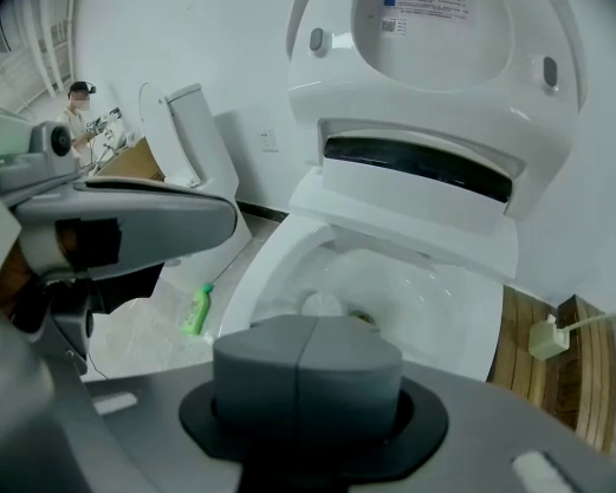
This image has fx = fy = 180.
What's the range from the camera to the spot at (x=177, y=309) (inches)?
29.4 in.
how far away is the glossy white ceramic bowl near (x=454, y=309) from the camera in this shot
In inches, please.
8.4 in.
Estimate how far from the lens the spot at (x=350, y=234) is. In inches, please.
13.9 in.
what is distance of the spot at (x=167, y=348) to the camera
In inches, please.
24.6 in.
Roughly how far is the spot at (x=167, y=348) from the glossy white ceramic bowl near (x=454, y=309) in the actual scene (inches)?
40.9 in.
